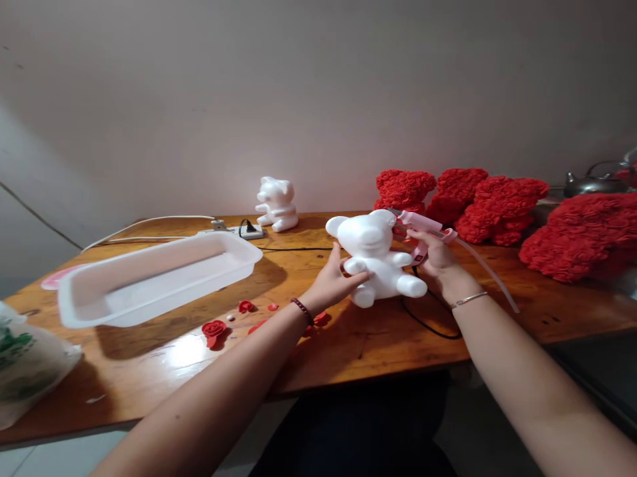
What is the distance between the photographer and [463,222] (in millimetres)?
587

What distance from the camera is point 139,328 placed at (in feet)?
1.20

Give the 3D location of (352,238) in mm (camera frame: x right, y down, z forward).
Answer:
(55, 0, 331)

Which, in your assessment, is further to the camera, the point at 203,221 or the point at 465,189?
the point at 203,221

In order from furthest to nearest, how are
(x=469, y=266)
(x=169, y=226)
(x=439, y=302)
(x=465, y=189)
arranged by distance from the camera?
(x=169, y=226) → (x=465, y=189) → (x=469, y=266) → (x=439, y=302)

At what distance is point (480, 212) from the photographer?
527mm

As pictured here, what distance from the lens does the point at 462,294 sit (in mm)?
295

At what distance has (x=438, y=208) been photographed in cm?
68.6

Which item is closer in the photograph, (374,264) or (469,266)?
(374,264)

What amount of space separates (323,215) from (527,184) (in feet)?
1.96

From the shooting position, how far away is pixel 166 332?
353mm

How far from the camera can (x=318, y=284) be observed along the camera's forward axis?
302mm

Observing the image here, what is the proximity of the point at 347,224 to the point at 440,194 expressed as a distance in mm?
502

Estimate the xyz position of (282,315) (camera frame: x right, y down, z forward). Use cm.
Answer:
(-4.4, 12.8, 26.7)

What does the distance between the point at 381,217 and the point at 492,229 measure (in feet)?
1.38

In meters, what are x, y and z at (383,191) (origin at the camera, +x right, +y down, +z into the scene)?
(0.189, -0.181, 0.589)

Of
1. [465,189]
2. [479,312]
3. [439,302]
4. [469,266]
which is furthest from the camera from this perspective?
[465,189]

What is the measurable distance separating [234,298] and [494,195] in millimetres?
682

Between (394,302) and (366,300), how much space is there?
4.13 inches

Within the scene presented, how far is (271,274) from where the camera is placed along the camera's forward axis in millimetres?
484

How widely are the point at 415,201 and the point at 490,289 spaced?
0.34 m

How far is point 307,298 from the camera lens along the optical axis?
0.28m
